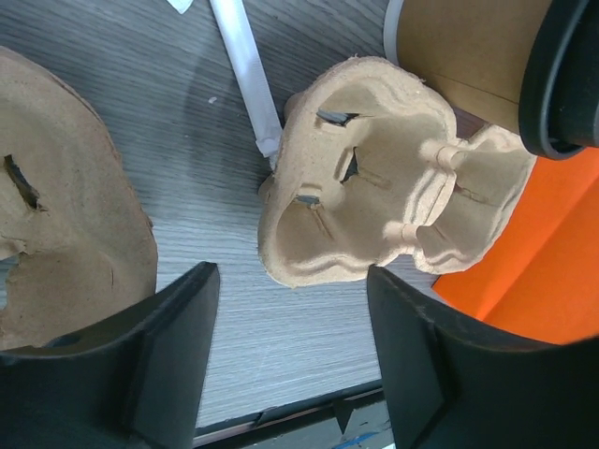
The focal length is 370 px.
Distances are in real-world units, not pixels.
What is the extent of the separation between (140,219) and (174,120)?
0.187ft

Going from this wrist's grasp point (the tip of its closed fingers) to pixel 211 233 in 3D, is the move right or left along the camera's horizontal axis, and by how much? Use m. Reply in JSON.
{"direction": "left", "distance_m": 0.041}

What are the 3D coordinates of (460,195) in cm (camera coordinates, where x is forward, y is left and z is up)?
(27.8, -12.2, 2.4)

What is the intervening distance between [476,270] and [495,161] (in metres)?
0.114

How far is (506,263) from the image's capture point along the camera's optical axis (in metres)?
0.317

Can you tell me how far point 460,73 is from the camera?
15.1 centimetres

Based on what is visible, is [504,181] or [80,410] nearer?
[80,410]

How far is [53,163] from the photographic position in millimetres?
97

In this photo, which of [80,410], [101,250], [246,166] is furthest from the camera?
[246,166]

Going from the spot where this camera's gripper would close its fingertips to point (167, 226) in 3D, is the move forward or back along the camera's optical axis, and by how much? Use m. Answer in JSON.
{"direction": "forward", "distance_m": 0.021}

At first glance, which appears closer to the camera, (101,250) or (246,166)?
(101,250)

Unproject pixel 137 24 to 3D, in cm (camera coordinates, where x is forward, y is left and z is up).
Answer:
(12.7, 5.7, 7.0)

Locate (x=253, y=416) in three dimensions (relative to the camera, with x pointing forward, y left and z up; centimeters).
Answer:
(30.5, 3.9, -15.9)

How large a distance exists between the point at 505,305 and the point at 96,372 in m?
0.326

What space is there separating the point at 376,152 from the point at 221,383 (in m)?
0.182

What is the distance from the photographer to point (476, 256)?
26.9 centimetres

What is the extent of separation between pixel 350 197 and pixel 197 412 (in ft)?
0.462

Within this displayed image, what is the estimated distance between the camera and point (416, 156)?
0.631 feet

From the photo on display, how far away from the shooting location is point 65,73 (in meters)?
0.123

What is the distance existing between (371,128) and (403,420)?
6.03 inches

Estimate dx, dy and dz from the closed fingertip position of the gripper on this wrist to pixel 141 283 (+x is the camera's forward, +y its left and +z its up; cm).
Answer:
(-2.8, 4.9, -0.1)

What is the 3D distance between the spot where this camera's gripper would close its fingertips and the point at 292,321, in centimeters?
12.0

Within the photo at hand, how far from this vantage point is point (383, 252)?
20.6 cm

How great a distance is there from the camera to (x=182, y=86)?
14.5 cm

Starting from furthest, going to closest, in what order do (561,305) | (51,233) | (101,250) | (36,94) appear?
(561,305), (51,233), (101,250), (36,94)

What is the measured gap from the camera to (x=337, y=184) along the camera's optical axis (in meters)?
0.218

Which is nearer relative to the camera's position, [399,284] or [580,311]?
[399,284]
